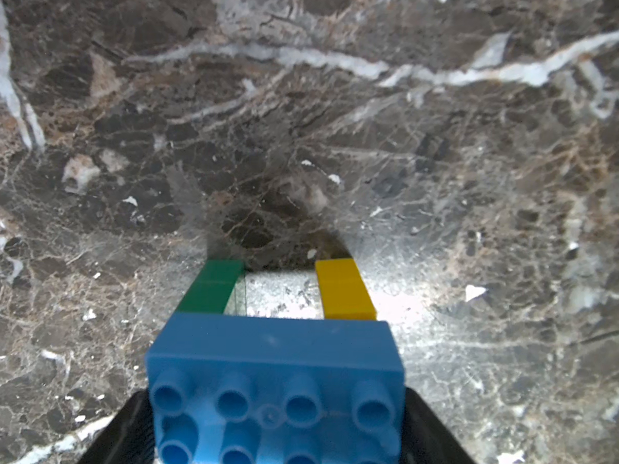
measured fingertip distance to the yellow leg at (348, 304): 3.6 centimetres
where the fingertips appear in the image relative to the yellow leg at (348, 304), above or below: below
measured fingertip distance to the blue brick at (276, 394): 1.6 centimetres
